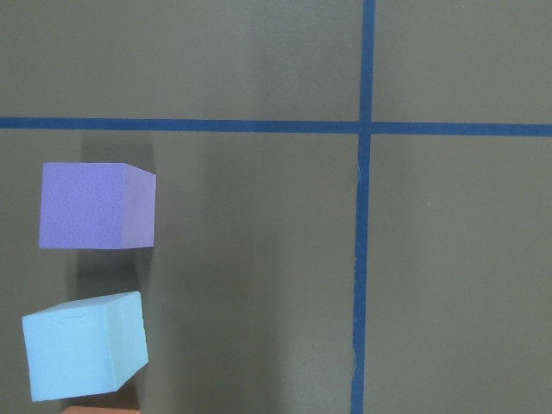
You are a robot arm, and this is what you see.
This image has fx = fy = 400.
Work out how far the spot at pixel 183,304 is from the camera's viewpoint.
approximately 332mm
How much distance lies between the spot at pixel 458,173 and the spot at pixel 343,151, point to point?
approximately 96mm
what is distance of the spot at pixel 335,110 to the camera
approximately 334mm
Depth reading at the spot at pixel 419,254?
approximately 325mm
